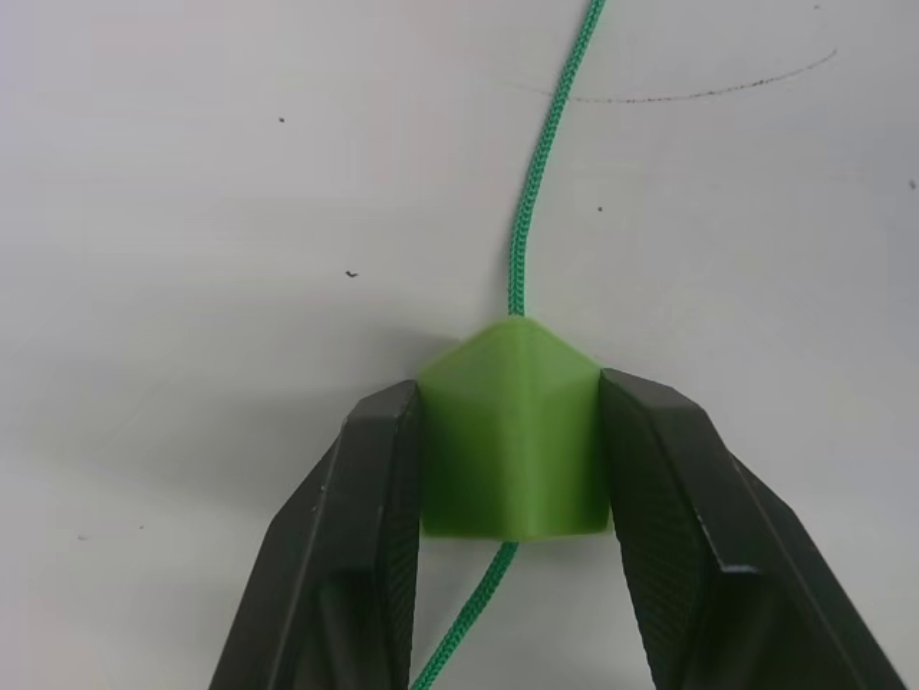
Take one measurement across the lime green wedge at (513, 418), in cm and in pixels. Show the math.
True size ≈ 3.4 cm
Edges: (510, 316), (517, 541)
Size in the image = √((517 - 510)² + (541 - 316)²) = 225 px
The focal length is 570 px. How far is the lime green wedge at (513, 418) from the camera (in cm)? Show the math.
Depth = focal length × true size / size in the image = 570 × 3.4 / 225 = 8.6 cm
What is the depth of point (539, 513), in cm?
7.8
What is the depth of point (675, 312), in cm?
10.8
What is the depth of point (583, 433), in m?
0.087
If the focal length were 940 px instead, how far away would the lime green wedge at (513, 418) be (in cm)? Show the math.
Depth = focal length × true size / size in the image = 940 × 3.4 / 225 = 14.2 cm
